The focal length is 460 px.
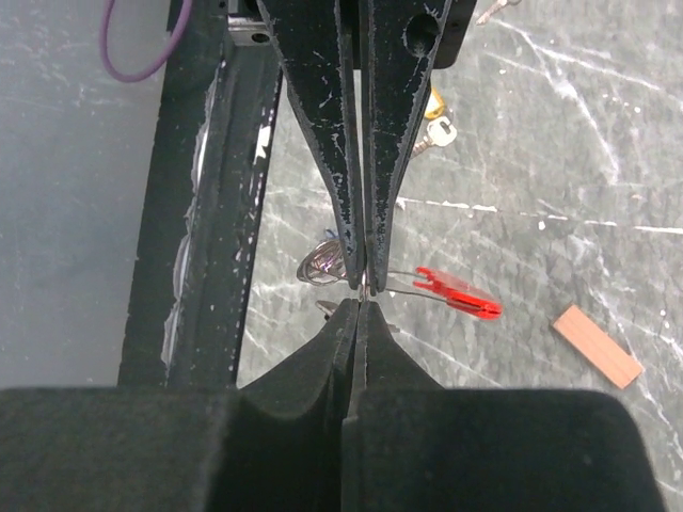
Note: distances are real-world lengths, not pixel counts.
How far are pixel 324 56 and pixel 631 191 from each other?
0.366 meters

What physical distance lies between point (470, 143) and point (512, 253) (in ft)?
0.345

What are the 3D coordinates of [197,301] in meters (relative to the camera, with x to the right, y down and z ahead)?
(-0.136, 0.043, 0.453)

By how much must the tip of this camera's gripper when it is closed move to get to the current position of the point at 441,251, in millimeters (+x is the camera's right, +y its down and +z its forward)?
(84, -22, 258)

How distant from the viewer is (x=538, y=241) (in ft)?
1.277

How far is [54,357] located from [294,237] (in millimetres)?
274

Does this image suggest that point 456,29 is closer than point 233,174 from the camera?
Yes

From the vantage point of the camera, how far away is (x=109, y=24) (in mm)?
491

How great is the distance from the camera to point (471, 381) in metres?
0.396

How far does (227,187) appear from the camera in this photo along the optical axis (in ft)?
1.487

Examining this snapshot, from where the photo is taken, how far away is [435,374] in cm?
40.3

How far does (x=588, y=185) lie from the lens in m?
0.382

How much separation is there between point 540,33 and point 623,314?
0.841 feet

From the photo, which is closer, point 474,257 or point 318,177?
point 474,257

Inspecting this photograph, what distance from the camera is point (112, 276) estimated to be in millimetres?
473

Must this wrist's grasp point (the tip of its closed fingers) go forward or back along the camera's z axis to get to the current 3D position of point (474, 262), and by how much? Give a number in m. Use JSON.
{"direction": "forward", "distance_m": 0.251}

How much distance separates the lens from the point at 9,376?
494 millimetres

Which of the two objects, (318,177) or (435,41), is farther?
(318,177)

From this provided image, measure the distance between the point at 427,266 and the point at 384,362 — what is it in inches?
12.80

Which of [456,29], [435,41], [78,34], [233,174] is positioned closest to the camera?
[435,41]

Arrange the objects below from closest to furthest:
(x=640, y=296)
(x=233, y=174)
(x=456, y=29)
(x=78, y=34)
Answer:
1. (x=456, y=29)
2. (x=640, y=296)
3. (x=233, y=174)
4. (x=78, y=34)

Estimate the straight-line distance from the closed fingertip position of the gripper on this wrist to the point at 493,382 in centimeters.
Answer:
28.8

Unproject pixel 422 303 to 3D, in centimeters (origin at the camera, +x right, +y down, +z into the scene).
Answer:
(7.2, 4.2, 40.9)

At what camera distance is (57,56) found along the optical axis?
1.648ft

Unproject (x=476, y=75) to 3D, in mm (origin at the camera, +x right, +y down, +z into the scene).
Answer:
(122, -163, 408)

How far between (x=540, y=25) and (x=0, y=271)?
1.917 feet

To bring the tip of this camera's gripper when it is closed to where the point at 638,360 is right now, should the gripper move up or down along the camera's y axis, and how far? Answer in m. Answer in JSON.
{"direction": "down", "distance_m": 0.069}
